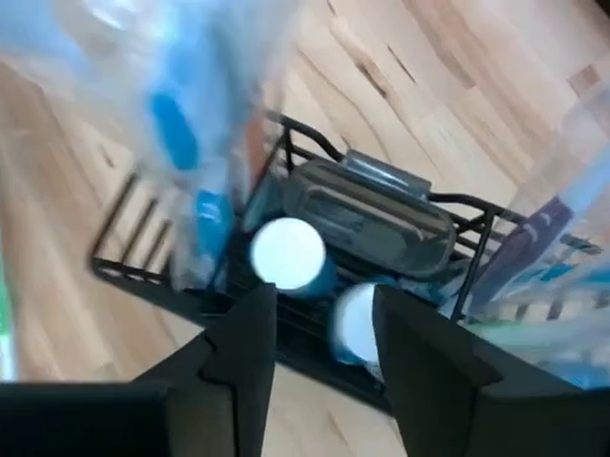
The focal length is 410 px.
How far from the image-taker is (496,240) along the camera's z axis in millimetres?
135

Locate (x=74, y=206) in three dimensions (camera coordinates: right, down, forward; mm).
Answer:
(-135, -13, 235)

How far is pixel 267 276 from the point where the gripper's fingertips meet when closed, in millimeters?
25

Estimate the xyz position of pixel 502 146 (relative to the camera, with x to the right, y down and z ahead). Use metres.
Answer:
(0.115, -0.048, 0.246)

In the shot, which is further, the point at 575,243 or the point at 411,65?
the point at 411,65

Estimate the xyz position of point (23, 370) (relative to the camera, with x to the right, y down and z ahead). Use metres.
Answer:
(-0.153, 0.077, 0.216)

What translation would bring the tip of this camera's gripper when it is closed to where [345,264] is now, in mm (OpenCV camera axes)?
(8, -6, 38)

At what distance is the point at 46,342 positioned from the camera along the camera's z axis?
0.219 metres

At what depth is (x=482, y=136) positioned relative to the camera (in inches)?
9.70

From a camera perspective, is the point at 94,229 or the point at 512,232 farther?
the point at 94,229

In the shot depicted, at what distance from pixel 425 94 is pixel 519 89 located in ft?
0.186

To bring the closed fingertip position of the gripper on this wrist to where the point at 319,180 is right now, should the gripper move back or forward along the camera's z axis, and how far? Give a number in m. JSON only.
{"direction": "forward", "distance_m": 0.034}

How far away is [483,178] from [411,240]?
12.5cm

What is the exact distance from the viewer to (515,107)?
25.1cm

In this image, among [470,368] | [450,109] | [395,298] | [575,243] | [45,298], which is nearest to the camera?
[470,368]

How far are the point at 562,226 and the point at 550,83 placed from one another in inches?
7.16

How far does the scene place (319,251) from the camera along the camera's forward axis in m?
0.128

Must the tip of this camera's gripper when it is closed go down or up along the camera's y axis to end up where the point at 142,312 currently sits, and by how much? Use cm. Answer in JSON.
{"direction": "down", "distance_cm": 2.8}

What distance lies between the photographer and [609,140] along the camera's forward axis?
0.095m

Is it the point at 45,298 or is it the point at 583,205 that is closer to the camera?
the point at 583,205

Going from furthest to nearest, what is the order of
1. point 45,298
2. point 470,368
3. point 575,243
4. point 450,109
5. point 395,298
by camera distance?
point 450,109 → point 45,298 → point 575,243 → point 395,298 → point 470,368

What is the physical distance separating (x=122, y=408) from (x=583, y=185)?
0.114m

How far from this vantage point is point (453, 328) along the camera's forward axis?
7.8 centimetres

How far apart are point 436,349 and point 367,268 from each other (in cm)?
7.6

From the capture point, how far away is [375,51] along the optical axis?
257 mm

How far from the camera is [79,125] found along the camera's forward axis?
0.803ft

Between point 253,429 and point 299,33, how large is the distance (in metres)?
0.243
